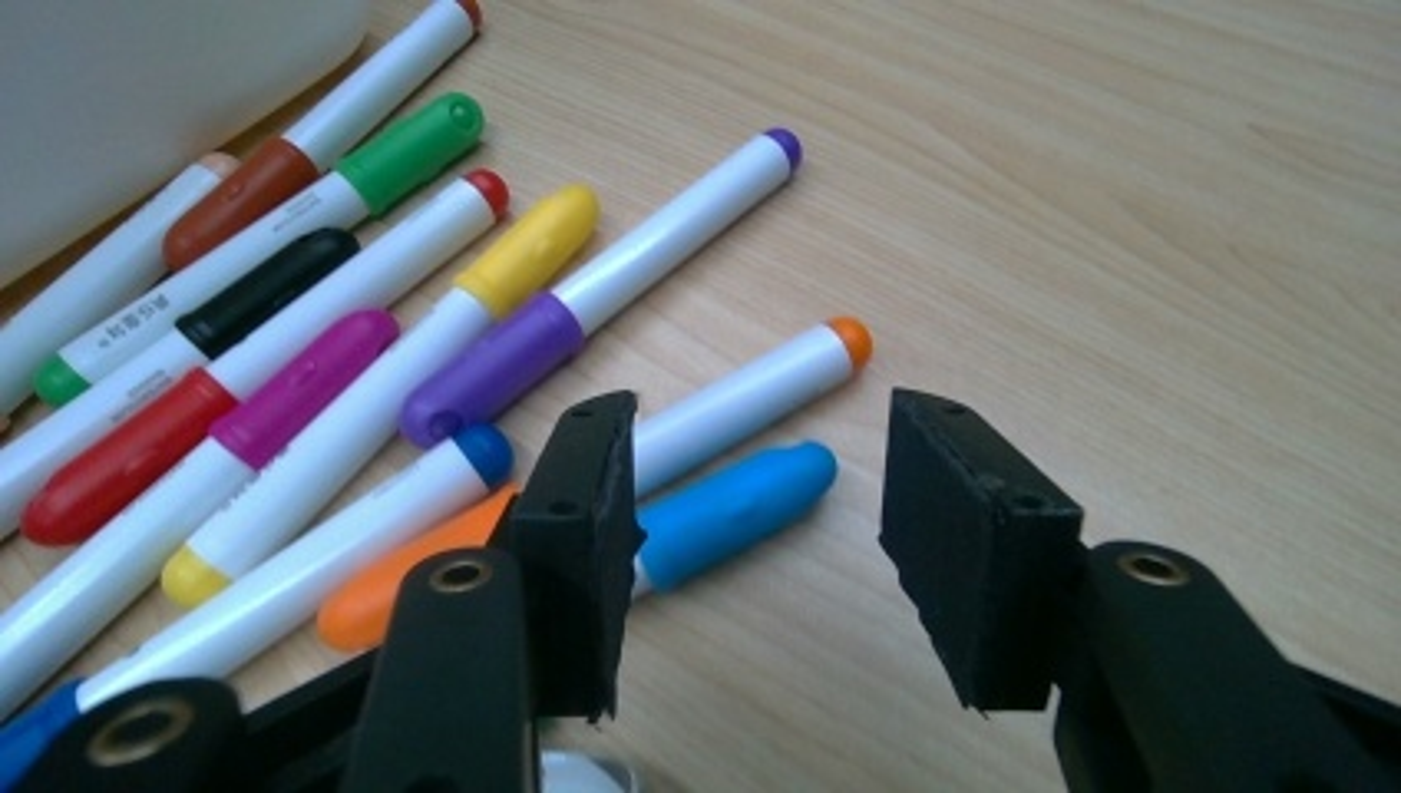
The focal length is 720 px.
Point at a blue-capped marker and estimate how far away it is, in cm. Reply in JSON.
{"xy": [728, 510], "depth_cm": 14.9}
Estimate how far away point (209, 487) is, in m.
0.156
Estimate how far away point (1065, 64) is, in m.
0.246
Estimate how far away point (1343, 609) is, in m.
0.153
